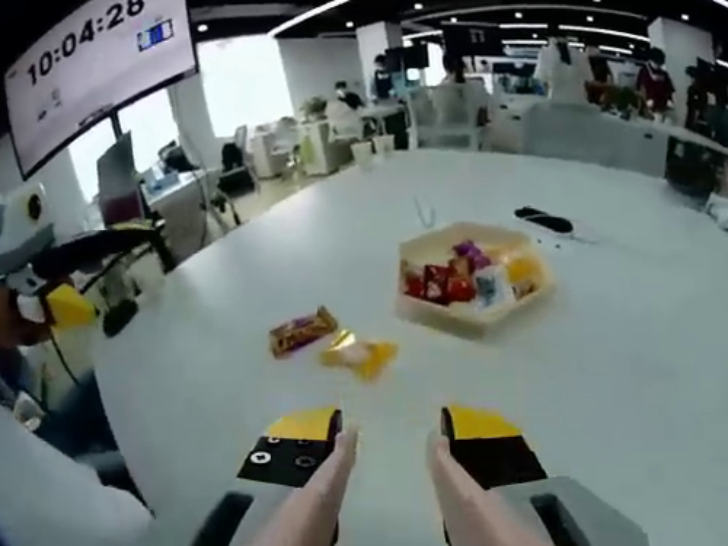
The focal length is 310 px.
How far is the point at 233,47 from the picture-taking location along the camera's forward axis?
3.920 m

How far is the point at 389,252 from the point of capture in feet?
1.651

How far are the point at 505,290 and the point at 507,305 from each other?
2.3 centimetres

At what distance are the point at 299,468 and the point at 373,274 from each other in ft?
1.298

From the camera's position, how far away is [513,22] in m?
4.213

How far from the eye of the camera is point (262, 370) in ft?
1.101

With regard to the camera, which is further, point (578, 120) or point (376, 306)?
point (578, 120)

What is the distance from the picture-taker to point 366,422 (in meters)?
0.259

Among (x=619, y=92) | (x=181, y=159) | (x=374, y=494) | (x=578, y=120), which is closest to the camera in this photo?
(x=374, y=494)

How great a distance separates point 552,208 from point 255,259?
0.602 m

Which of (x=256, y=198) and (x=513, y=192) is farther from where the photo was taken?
(x=256, y=198)

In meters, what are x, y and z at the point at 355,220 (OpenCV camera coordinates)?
(-0.017, -0.108, 0.634)

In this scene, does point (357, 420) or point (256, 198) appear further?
point (256, 198)

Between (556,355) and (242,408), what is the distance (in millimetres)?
336

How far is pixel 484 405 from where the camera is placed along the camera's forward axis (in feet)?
0.810

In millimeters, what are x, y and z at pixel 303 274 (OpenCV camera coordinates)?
(-99, 3, 497)

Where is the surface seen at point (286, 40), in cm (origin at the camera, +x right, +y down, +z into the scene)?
(-162.1, -442.0, 453.4)

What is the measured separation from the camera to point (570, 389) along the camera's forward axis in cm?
23.0

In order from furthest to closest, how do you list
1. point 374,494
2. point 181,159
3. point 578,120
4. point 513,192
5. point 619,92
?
point 181,159, point 619,92, point 578,120, point 513,192, point 374,494

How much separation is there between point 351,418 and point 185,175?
2730 millimetres

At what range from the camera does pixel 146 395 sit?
0.320 metres

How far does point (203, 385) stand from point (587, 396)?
0.423 metres

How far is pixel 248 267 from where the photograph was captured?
55.7cm
